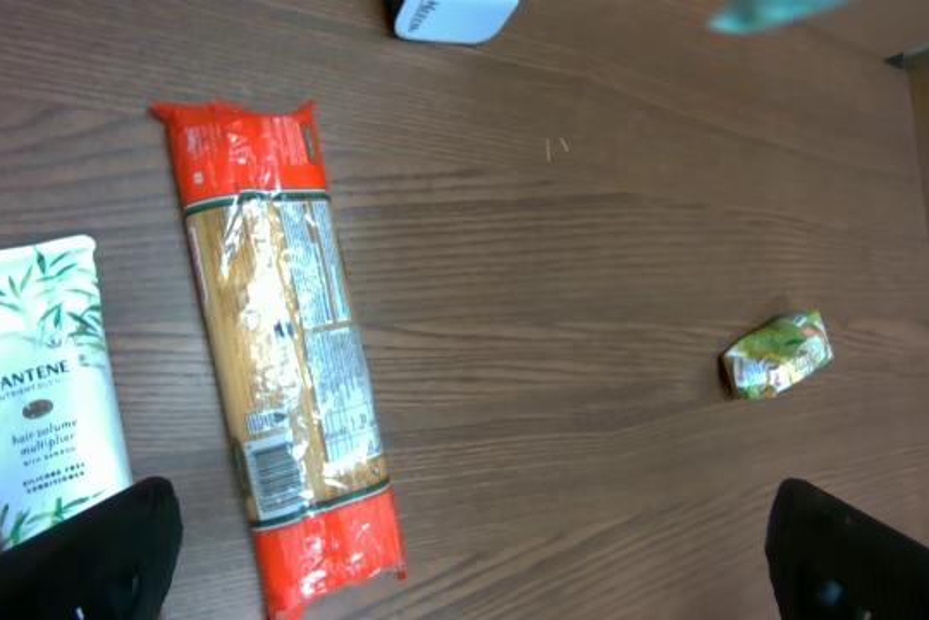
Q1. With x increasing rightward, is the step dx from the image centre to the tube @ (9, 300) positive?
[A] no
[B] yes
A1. [A] no

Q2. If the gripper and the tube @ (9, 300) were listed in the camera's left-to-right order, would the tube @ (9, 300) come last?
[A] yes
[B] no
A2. [B] no

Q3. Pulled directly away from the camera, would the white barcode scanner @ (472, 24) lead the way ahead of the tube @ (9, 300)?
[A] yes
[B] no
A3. [A] yes

